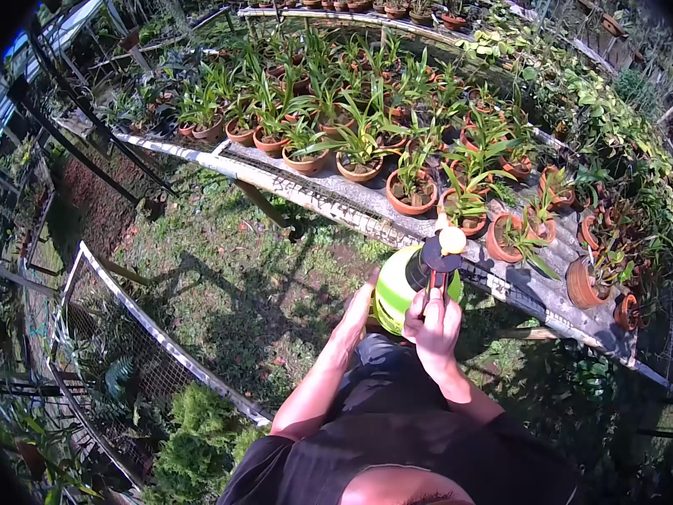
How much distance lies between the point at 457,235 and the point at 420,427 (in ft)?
0.789

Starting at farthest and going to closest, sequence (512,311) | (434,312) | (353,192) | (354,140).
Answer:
(512,311) → (353,192) → (354,140) → (434,312)

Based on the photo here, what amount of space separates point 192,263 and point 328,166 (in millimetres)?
1230

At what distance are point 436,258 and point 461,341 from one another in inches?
49.53

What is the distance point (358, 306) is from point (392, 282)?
79 millimetres

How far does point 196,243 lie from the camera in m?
1.553

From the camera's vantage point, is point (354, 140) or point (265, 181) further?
point (265, 181)

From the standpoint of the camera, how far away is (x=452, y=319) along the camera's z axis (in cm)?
27.9

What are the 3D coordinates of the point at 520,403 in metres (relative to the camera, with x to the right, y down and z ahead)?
(1.113, 0.920, 1.080)

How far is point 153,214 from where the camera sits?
157.9cm

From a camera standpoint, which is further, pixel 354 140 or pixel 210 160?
pixel 210 160

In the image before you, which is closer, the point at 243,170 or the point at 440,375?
the point at 440,375

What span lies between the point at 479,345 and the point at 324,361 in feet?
4.114

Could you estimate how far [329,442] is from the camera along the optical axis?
248 millimetres

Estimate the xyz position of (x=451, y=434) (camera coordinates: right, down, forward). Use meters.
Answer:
(0.136, 0.217, 0.229)

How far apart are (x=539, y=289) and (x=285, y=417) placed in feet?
2.668

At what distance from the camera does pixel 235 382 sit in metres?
1.264

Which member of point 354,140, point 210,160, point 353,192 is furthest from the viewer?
point 210,160

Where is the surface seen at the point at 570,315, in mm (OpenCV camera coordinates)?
(810, 214, 602)

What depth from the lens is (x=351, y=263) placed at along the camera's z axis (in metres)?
1.514

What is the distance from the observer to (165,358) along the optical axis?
806 millimetres

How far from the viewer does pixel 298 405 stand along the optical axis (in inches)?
15.41

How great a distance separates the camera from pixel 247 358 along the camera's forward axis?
1.328 meters
